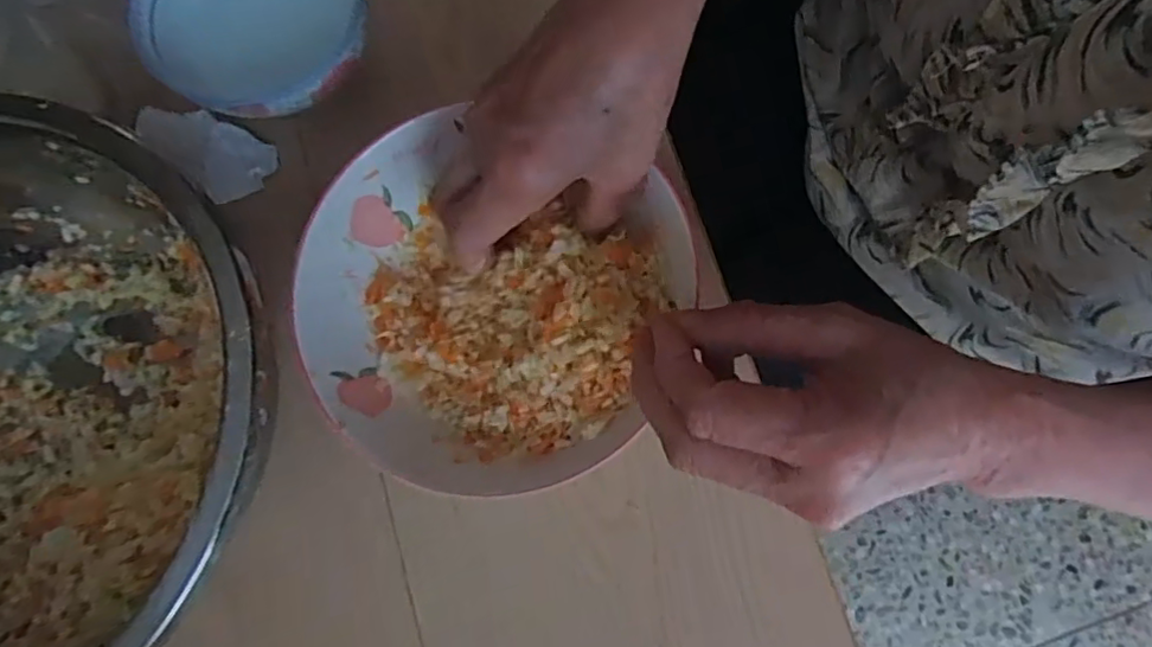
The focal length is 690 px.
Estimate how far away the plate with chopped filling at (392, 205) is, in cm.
32.7
